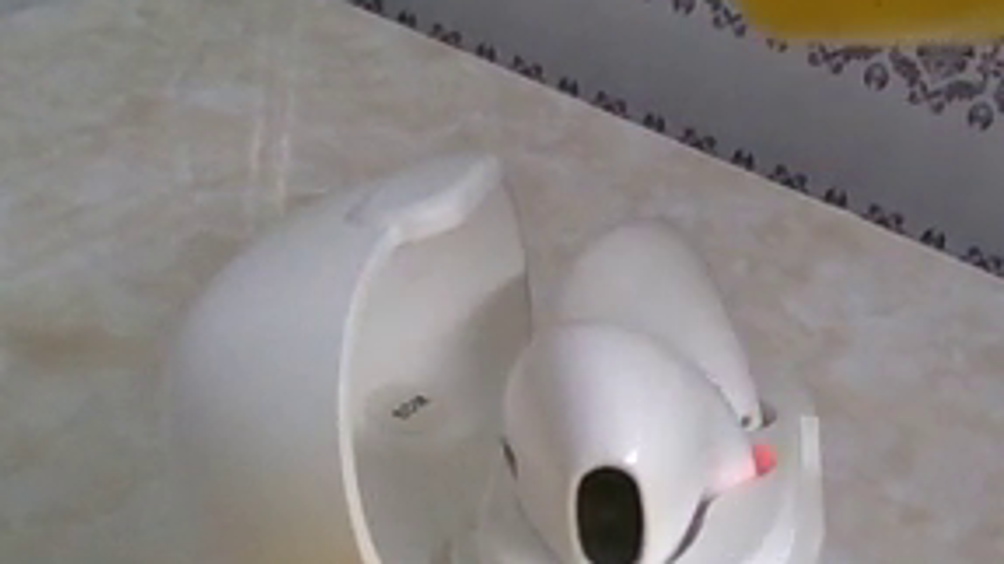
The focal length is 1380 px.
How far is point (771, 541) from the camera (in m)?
0.07
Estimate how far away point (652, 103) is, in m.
0.82
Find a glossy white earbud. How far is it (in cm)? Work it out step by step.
Location: (624, 436)
Edges: (521, 353), (694, 527)
Size in the image = sqrt((694 - 521)^2 + (527 - 353)^2) = 245 px
Real size ≈ 1.4 cm
Depth = focal length * real size / size in the image = 1380 * 1.4 / 245 = 7.9 cm
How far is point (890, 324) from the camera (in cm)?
62.2
